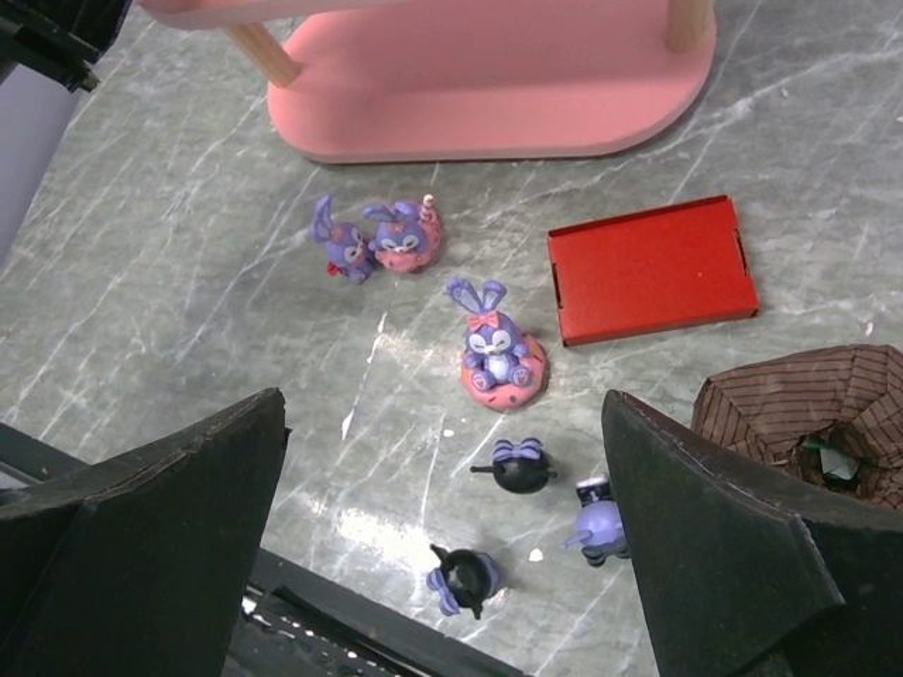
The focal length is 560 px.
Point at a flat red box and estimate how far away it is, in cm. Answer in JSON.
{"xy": [649, 268], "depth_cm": 38.0}
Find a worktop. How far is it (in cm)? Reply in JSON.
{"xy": [171, 325], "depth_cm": 53.5}
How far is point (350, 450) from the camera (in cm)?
44.3
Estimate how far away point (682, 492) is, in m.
0.094
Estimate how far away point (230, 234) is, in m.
0.540
